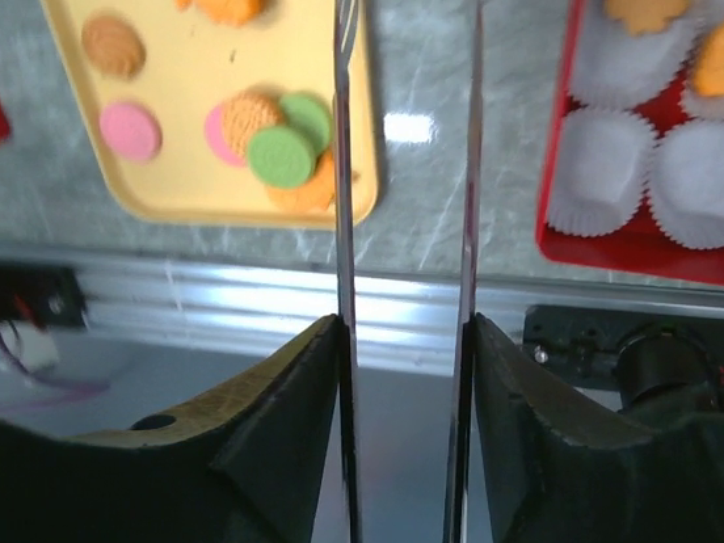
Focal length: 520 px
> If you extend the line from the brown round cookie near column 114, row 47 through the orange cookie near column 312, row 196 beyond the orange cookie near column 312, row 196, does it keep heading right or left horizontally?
Right.
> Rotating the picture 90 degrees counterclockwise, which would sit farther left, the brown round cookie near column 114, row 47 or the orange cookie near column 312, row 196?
The brown round cookie.
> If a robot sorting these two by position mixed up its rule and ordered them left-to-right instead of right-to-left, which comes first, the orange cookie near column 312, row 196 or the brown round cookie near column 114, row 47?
The brown round cookie.
